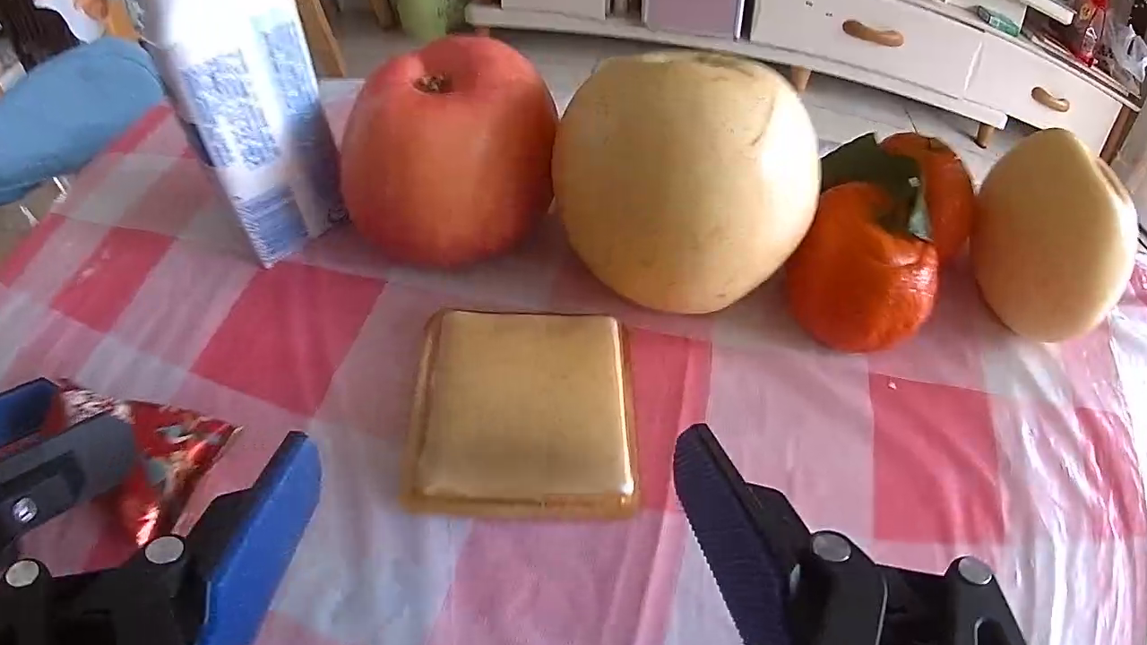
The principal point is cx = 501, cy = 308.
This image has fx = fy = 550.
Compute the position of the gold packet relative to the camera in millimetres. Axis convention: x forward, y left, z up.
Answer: (137, -7, -34)
